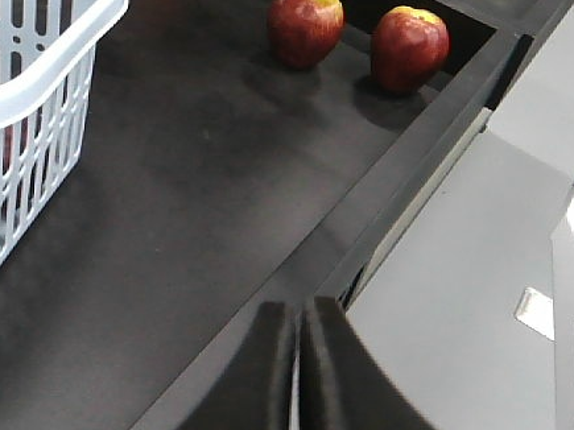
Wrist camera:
[INFO] pixel <260, 160> depth: 54.9 centimetres
[INFO] range to pixel <412, 331>: 140.4 centimetres
[INFO] depth to pixel <478, 242>: 161.4 centimetres
[INFO] 3D distance between pixel <197, 271> and pixel <260, 160>: 13.8 centimetres
[INFO] camera proximity pixel <434, 414> vs pixel <288, 147>: pixel <288, 147>
